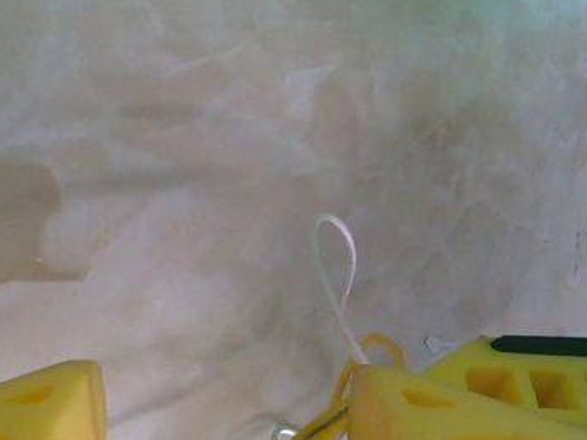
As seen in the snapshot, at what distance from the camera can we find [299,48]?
0.583 ft

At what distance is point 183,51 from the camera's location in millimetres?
150

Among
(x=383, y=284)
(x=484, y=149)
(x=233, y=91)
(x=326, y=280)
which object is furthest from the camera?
(x=484, y=149)

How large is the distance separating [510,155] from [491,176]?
0.053 feet

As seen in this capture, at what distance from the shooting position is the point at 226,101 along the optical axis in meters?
0.160

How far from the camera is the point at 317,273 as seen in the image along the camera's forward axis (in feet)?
0.615

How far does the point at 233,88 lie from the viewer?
16.2cm

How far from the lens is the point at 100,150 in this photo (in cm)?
13.6

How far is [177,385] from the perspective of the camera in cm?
15.5

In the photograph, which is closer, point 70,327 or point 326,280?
point 70,327

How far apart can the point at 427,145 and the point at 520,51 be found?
7.7cm

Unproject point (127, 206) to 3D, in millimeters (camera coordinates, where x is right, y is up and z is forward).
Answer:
(-36, 3, 142)

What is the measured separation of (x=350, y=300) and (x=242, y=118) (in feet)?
0.216

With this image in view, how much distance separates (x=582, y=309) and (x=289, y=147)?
0.664 ft

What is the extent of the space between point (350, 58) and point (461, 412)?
0.132m

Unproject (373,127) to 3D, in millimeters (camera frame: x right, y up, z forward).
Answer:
(24, 28, 202)

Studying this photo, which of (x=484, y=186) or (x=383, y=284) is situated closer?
(x=383, y=284)

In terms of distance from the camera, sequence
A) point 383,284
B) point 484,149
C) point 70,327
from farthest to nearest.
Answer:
point 484,149 → point 383,284 → point 70,327

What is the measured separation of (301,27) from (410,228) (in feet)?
0.252

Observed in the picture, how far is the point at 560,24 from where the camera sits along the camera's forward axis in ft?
0.963

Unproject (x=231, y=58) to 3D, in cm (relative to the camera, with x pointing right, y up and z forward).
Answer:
(-1.5, 4.0, 16.1)

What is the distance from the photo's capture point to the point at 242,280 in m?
0.167

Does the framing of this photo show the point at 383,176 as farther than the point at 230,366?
Yes
